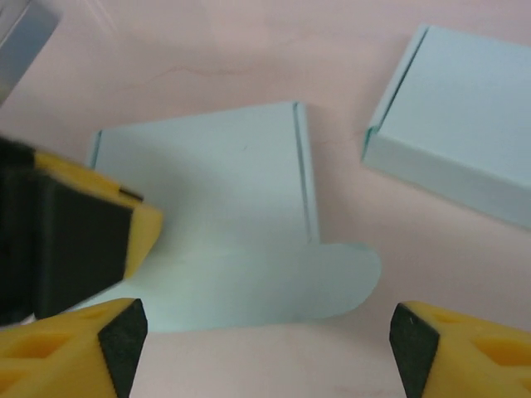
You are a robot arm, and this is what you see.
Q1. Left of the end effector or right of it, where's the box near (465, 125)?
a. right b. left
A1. a

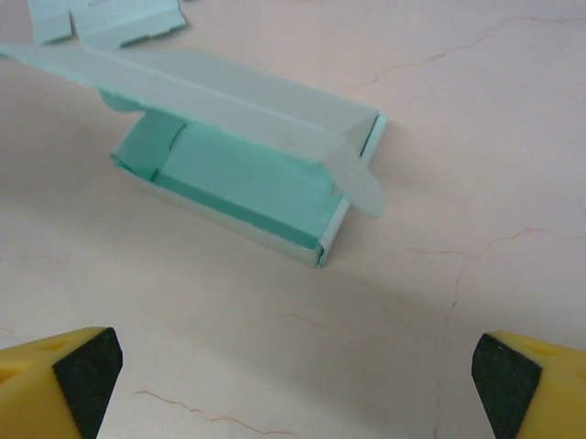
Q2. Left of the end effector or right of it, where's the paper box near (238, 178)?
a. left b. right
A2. a

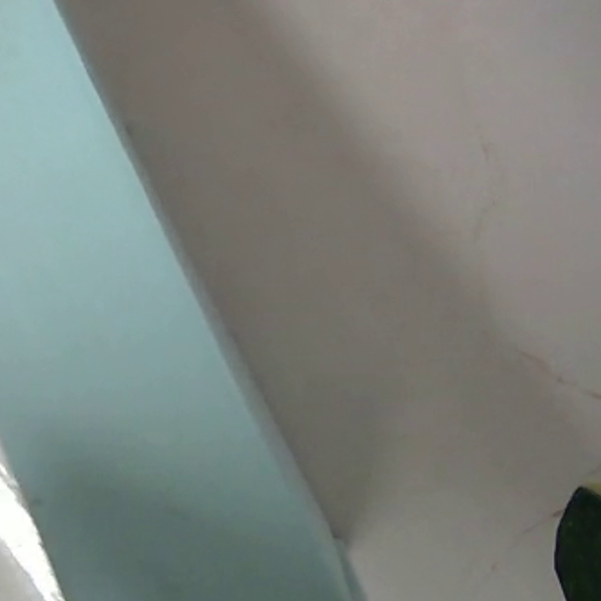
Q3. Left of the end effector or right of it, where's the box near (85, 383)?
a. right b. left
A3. b

